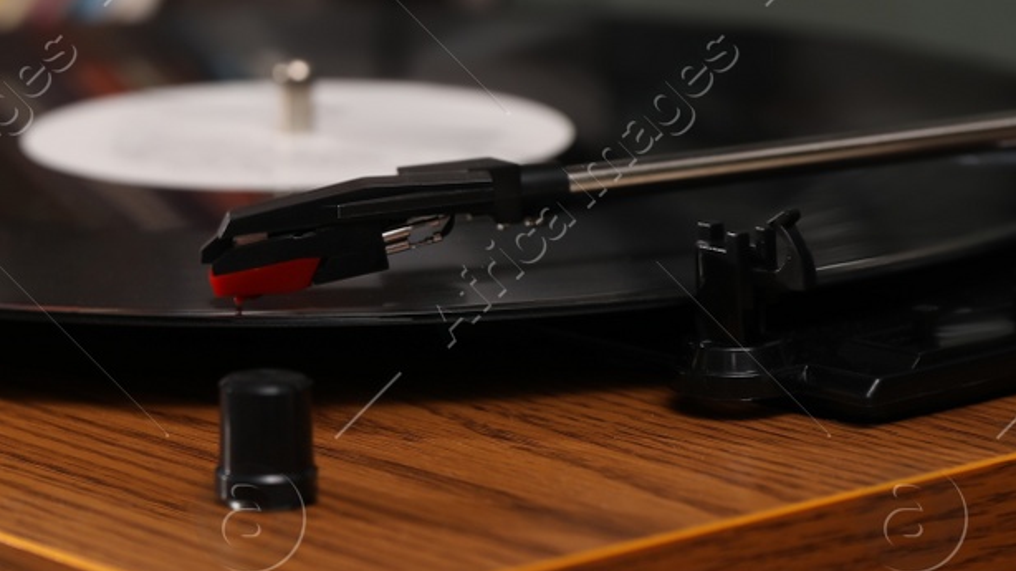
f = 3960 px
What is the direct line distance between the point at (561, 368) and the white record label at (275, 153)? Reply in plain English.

It's about 8.8 cm.

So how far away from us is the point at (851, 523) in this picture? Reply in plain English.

Somewhere near 58.4 cm.

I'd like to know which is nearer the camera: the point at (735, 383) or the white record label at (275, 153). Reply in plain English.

The point at (735, 383) is nearer the lens.

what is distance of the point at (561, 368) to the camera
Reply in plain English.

I'd estimate 64.4 cm.

